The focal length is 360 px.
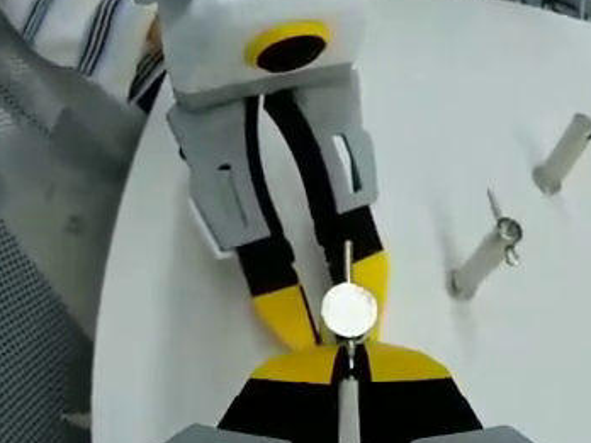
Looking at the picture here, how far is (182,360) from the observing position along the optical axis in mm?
169

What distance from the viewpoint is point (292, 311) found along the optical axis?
0.147 m

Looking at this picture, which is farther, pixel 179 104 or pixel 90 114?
pixel 90 114

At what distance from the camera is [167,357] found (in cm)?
17.0

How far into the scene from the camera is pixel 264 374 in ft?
0.285

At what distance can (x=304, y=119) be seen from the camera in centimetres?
14.8

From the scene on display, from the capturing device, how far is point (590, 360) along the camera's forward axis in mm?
150

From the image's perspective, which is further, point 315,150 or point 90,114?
point 90,114

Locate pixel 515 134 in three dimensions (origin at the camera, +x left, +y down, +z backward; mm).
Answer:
(-180, -69, -250)

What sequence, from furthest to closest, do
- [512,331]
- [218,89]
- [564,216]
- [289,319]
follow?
1. [564,216]
2. [512,331]
3. [289,319]
4. [218,89]

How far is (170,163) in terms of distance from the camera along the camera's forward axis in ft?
0.785

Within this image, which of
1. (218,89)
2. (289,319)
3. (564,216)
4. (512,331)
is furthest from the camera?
(564,216)

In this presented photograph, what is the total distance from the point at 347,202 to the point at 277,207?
7.3cm

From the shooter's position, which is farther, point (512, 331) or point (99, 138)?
point (99, 138)

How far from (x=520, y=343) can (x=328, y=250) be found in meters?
0.121

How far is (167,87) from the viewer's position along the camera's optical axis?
0.289 meters

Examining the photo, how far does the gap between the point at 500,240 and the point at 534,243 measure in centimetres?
9.1

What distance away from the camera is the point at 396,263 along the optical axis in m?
0.195

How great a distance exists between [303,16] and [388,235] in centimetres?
14.5

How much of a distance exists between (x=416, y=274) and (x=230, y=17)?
161mm

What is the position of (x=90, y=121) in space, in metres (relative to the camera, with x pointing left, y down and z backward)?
(0.149, -0.067, -0.222)

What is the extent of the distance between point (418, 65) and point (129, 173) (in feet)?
0.878

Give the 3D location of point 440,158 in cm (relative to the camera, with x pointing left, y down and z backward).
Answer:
(-10.2, -4.4, -23.7)
